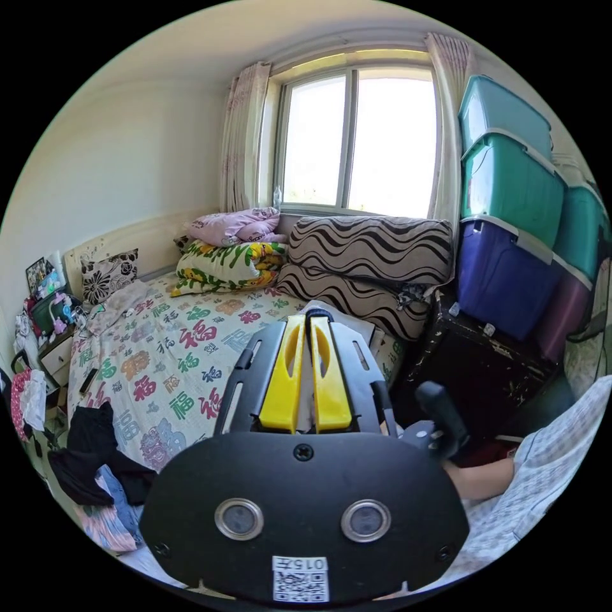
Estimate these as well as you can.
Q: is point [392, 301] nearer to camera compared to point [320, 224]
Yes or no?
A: yes
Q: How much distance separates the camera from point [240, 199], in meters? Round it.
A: The camera is 1.69 meters from point [240, 199].
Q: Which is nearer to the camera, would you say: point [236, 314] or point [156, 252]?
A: It's point [236, 314].
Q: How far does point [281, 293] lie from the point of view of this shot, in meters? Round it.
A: The depth is 1.43 meters.
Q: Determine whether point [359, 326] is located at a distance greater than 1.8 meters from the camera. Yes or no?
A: no
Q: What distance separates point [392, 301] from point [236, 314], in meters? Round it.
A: About 1.00 meters.
